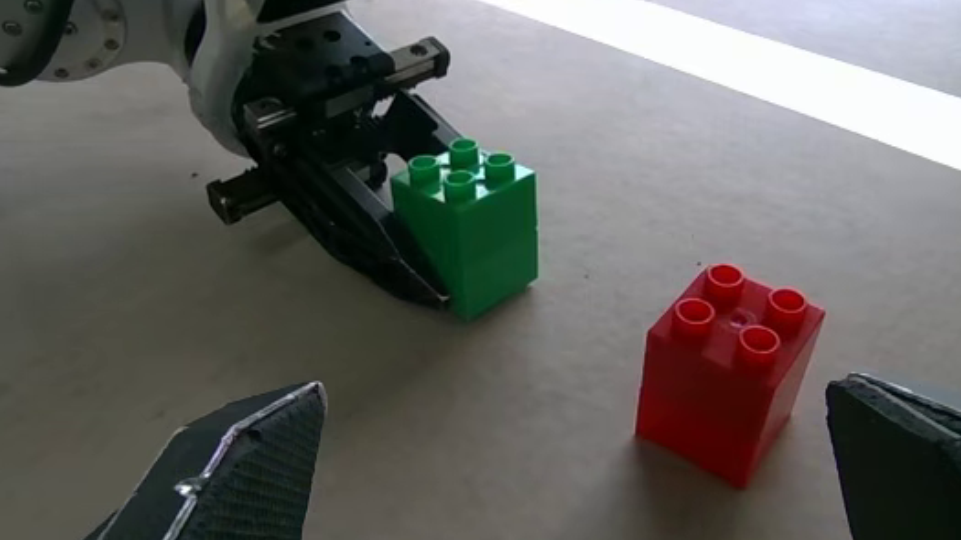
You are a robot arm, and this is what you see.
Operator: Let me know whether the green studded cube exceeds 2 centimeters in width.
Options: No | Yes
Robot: Yes
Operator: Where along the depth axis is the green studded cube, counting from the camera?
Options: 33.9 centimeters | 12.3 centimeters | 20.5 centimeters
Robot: 20.5 centimeters
